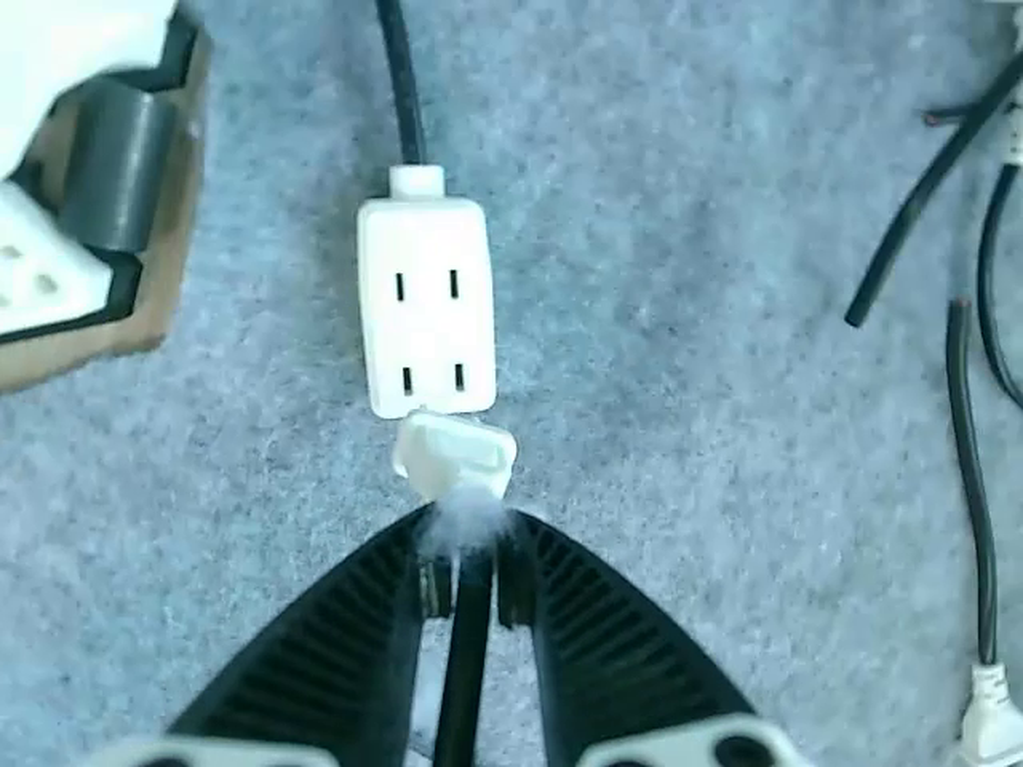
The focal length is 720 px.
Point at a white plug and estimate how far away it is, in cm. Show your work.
Location: (424, 251)
Opposite edges: (361, 295), (491, 285)
Span in pixels = √((491 − 361)² + (295 − 285)²) = 130 px
Physical span ≈ 2.9 cm
Distance = focal length × physical span / span in pixels = 720 × 2.9 / 130 = 16.1 cm
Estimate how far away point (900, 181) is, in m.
0.202
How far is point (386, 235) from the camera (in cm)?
15.7
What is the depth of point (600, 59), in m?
0.173
